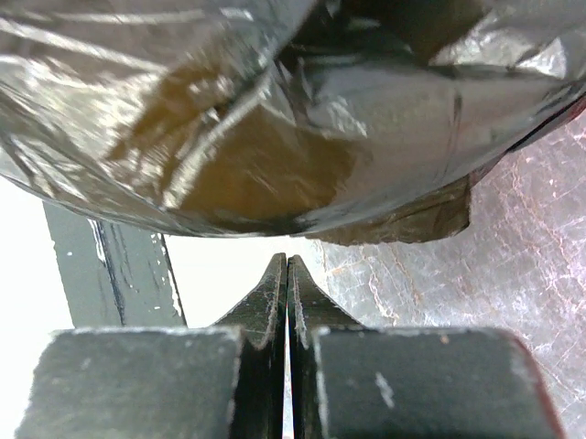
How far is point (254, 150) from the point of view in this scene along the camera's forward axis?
74 mm

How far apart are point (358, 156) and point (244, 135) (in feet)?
0.079

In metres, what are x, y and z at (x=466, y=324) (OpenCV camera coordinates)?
(0.149, 0.088, 0.304)

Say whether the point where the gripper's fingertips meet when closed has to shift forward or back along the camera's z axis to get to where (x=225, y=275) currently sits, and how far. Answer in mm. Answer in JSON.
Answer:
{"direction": "forward", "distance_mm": 185}

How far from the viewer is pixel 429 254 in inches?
12.17

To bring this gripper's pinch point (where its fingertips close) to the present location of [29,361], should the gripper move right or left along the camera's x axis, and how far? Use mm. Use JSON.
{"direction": "left", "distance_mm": 22}

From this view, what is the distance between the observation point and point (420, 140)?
0.075 metres

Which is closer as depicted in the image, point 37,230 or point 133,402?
point 133,402

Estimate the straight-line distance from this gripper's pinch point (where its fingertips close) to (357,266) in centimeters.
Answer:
18.0

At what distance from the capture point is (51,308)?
358 mm

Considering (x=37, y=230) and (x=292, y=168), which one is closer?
(x=292, y=168)

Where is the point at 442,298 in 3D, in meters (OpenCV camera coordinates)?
(0.130, 0.067, 0.307)

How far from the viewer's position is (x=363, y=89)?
7.3cm

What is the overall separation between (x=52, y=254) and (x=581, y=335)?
0.487m

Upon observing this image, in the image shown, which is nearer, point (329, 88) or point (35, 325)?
point (329, 88)

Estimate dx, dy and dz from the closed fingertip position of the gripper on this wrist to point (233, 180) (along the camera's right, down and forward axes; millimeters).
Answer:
(-10, -26, -73)

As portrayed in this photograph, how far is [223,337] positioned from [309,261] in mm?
292

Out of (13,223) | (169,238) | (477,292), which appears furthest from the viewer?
(13,223)

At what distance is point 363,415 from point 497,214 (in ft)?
1.054

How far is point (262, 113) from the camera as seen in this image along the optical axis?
0.229ft

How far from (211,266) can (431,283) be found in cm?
19.9

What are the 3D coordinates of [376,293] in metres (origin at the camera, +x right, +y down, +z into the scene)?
(0.075, 0.064, 0.315)

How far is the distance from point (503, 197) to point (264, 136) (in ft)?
0.965

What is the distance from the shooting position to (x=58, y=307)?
0.357 metres

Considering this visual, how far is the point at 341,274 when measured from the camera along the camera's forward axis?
32.0 cm

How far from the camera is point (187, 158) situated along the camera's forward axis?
0.076m

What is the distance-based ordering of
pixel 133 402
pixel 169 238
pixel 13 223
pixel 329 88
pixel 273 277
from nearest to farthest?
pixel 133 402
pixel 329 88
pixel 273 277
pixel 169 238
pixel 13 223
